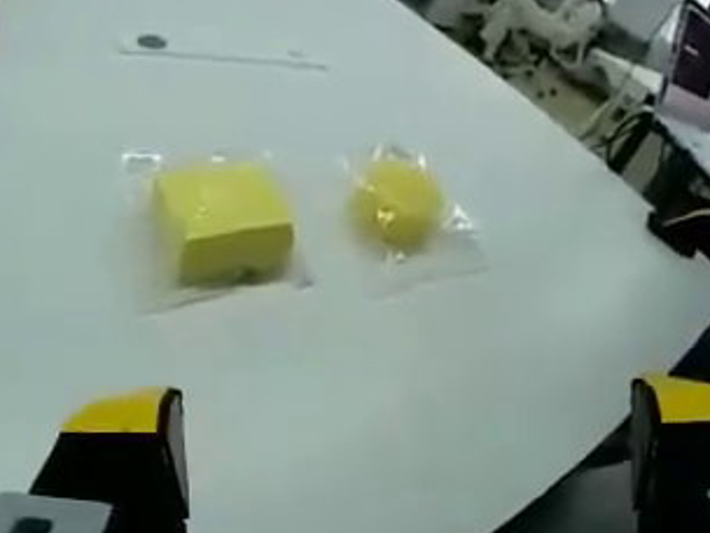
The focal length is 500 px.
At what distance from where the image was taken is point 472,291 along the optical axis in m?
0.420

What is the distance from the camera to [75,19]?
50.8 centimetres

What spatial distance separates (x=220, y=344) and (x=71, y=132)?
241mm

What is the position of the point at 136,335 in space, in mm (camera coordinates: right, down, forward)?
(-133, 47, 280)

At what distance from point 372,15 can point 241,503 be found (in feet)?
3.169

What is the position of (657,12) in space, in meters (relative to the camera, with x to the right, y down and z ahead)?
(2.943, -2.353, 3.674)

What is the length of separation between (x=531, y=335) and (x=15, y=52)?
599 millimetres

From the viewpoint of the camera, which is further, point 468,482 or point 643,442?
point 468,482

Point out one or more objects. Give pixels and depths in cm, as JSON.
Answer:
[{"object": "square yellow silicone block", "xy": [223, 223], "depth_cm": 31.7}, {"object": "rounder yellow silicone block", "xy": [400, 199], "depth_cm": 41.6}]

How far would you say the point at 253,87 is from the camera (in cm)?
54.1

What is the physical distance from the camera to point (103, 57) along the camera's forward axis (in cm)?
47.3

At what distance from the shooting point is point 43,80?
40.3 cm

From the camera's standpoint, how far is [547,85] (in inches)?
154.67

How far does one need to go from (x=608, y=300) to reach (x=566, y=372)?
0.478ft

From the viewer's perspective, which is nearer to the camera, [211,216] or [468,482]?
[468,482]

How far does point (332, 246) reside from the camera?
40.3cm

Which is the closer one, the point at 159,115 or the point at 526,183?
the point at 159,115

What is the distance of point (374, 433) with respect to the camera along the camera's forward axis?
29.4cm
